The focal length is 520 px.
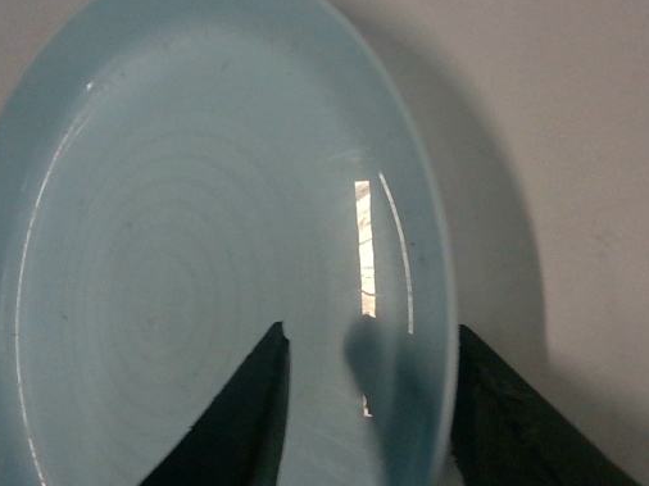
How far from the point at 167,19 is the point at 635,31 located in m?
0.112

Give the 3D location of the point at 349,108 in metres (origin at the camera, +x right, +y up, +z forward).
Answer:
(0.005, 0.029, 0.111)

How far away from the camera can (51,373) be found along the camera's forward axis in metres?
0.172

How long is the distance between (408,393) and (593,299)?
3.8 cm

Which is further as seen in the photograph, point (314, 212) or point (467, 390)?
point (314, 212)

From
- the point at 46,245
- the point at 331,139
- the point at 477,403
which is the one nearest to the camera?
the point at 477,403

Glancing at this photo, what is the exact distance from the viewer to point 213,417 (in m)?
0.074

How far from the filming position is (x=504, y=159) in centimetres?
10.0

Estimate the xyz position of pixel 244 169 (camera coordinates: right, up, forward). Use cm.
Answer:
(-2.1, 1.9, 13.2)

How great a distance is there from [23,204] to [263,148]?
0.344 ft

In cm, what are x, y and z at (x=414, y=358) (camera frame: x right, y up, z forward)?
(1.7, -2.2, 10.0)

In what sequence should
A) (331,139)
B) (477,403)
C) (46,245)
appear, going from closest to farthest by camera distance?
(477,403)
(331,139)
(46,245)

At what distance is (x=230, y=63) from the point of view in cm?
13.3

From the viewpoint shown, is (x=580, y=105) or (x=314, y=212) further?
(x=314, y=212)

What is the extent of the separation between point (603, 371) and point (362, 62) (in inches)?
2.98

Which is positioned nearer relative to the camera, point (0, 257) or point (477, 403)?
point (477, 403)

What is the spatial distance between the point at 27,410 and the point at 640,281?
18.8 centimetres

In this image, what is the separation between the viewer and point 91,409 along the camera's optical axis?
0.522ft

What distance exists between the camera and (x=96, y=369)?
158 mm

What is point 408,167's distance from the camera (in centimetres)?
10.3

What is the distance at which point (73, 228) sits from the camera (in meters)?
0.167

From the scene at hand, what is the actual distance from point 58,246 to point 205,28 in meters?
0.091

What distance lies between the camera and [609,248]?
0.301ft
